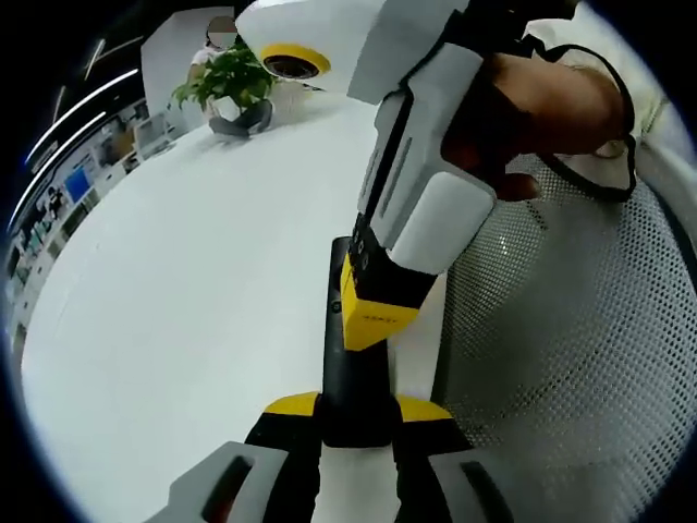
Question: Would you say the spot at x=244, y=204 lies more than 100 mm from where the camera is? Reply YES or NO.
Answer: YES

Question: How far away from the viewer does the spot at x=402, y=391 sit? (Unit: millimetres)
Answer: The camera is 124 mm from the spot at x=402, y=391.

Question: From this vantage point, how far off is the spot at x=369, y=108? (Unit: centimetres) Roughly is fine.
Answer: About 60 cm from the camera.

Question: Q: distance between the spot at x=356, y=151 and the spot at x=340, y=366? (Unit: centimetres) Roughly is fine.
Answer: 33 cm

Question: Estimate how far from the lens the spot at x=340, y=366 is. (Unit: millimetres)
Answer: About 121 mm from the camera.

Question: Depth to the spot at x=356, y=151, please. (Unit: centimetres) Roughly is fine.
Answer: Depth: 34 cm.

